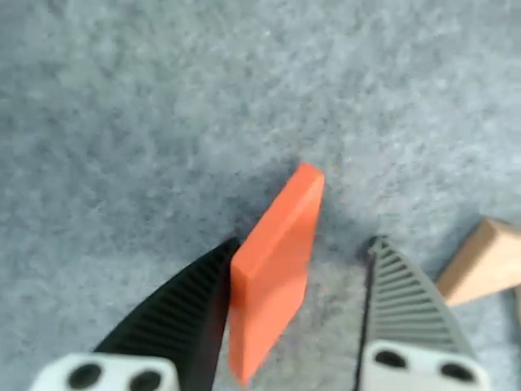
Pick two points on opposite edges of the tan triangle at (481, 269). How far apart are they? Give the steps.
Real span ≈ 2.1 cm
Opposite edges: (471, 233), (489, 294)
Span in the image = √((489 − 471)² + (294 − 233)²) = 64 px
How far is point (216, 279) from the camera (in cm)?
10.3
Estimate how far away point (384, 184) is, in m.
0.106
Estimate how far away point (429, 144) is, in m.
0.101
